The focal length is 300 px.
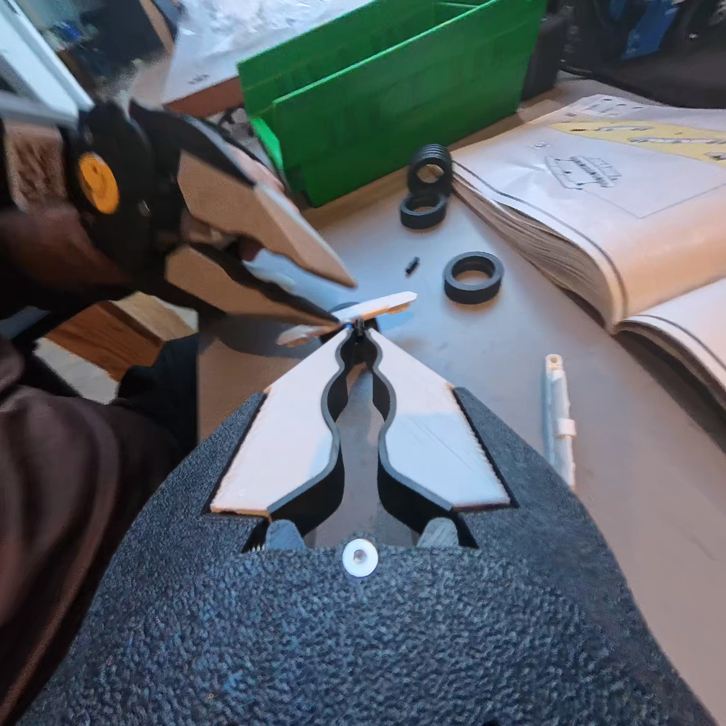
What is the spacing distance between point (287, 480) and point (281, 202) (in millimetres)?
130

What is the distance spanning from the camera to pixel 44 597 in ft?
0.606

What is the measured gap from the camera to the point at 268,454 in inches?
2.94

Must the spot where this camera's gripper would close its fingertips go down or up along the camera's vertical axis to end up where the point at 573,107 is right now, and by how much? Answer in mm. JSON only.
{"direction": "up", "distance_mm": 259}

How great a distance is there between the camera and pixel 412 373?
10.4 cm

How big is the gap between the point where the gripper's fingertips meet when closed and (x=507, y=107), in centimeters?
37.4

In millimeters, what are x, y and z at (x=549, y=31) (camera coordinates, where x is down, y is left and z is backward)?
(-349, -196, -321)

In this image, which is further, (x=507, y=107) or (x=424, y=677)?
(x=507, y=107)

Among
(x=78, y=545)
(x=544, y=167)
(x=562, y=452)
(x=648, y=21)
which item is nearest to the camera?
(x=562, y=452)

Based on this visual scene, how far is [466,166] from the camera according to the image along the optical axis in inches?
11.37

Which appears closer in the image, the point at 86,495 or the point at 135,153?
the point at 135,153

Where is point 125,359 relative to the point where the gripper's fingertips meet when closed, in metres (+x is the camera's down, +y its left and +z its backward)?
(0.003, 0.634, -0.662)

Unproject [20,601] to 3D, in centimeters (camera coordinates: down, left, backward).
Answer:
(13.8, 19.7, -17.6)

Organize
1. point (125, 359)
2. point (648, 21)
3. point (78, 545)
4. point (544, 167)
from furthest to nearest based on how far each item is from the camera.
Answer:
point (125, 359) → point (648, 21) → point (544, 167) → point (78, 545)

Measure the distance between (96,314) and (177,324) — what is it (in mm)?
234

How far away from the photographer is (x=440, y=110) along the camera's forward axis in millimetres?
309

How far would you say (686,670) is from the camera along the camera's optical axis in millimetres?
114

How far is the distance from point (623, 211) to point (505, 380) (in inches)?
5.08

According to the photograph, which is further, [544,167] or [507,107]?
[507,107]

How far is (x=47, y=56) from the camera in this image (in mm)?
3148

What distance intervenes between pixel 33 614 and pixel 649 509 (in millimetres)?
338

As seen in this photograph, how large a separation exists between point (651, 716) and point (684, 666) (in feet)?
0.444

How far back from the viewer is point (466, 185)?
0.921 ft

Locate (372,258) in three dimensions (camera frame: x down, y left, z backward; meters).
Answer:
(-0.097, -0.009, -0.281)

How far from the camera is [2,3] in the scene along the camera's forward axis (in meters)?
2.821

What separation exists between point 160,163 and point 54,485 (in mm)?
224

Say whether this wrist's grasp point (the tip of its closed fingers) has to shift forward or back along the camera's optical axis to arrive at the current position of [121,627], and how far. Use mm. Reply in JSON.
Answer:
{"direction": "back", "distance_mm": 106}
